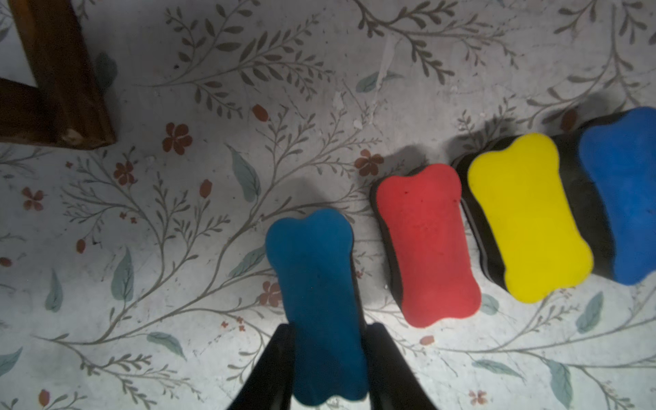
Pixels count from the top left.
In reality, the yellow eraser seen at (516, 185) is 3.3 cm wide.
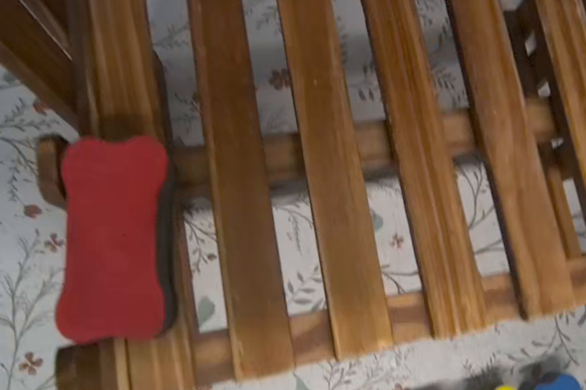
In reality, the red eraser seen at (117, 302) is 3.6 cm wide.
